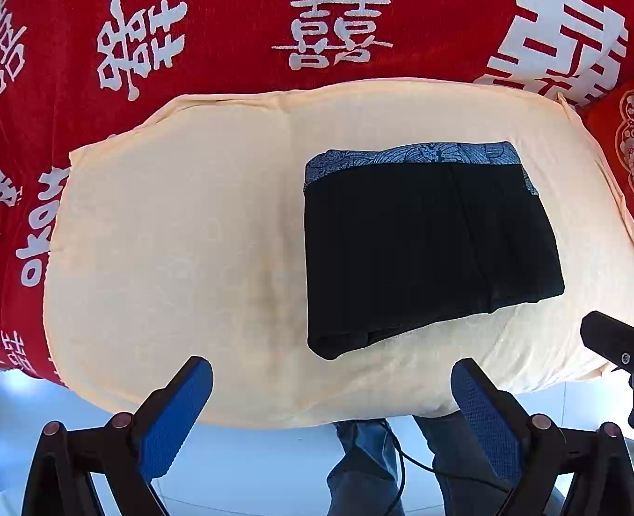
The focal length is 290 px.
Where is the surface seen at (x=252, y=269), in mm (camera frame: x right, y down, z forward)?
(-81, 14, 361)

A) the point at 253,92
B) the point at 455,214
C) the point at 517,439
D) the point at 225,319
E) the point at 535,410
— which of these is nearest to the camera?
the point at 517,439

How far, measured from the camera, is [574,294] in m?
0.296

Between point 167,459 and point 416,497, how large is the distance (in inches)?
39.67

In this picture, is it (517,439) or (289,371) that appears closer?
(517,439)

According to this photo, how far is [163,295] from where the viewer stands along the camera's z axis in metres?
0.355

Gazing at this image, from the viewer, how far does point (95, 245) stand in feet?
1.262

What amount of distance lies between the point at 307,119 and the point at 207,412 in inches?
18.30

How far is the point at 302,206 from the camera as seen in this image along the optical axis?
15.26 inches

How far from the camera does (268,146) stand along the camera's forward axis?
42.2 centimetres

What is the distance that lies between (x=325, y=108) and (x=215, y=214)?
0.809 feet

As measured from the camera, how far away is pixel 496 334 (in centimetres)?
30.3

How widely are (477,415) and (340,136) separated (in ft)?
1.344

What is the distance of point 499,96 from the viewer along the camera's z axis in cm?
40.4

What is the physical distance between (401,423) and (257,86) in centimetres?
90.7

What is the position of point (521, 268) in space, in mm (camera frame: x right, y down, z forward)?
(209, 8, 241)

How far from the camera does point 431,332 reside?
12.26 inches

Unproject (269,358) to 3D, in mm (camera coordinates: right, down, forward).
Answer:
(-59, 122, 336)

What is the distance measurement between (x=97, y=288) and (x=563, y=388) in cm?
134.6

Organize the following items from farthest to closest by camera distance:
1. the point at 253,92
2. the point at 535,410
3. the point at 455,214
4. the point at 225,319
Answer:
1. the point at 535,410
2. the point at 253,92
3. the point at 225,319
4. the point at 455,214

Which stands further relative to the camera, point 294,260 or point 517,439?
point 294,260

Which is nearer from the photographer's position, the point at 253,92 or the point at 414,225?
the point at 414,225

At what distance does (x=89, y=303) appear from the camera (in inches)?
14.12
